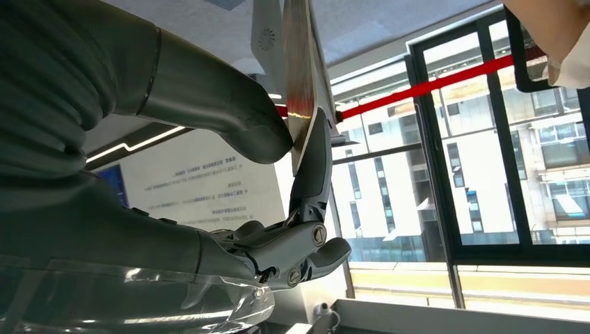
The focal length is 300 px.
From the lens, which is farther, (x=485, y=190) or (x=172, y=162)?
(x=172, y=162)

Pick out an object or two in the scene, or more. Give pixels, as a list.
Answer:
- thin flat card (301, 83)

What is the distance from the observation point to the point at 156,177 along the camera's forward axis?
4298 mm

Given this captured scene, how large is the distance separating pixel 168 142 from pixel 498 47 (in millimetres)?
3862

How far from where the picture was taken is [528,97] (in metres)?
2.668

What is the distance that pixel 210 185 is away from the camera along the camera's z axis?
12.151 ft

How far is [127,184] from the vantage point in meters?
4.726

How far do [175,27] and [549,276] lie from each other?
3759 mm

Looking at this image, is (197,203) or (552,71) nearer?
(552,71)

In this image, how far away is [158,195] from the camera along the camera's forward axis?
4300 mm

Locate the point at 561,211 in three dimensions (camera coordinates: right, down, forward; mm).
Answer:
(2381, 366, 2640)

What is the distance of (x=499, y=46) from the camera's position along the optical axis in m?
2.560

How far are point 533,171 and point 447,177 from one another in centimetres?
71.7

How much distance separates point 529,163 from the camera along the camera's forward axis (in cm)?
272.2

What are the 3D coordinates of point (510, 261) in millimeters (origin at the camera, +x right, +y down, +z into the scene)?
(2035, 853, 2794)

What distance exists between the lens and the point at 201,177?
12.426 feet

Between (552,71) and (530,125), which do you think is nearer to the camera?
(552,71)

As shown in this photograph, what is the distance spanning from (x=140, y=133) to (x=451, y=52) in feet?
13.650
